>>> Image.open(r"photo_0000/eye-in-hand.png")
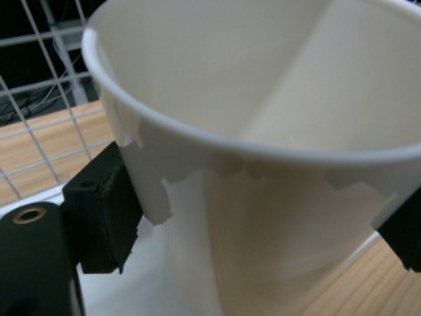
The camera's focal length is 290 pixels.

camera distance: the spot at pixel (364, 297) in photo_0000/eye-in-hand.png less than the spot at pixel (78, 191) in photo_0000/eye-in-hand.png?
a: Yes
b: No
b
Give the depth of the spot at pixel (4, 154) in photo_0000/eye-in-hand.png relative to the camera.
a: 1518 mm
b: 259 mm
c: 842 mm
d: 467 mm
b
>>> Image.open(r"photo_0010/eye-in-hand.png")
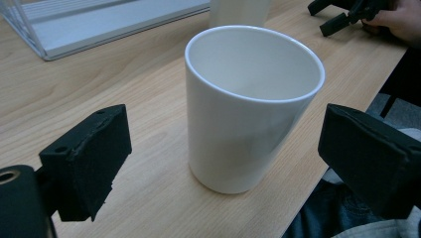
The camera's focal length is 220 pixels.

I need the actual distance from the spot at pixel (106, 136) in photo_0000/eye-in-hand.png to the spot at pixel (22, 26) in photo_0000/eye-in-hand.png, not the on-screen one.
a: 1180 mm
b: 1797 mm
b
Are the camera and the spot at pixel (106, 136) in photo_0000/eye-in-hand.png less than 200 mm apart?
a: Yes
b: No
b
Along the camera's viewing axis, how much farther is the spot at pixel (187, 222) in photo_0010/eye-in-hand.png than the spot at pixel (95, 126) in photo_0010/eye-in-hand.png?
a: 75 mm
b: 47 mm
a
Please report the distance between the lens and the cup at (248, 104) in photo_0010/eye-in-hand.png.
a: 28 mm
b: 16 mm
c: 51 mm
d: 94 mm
d
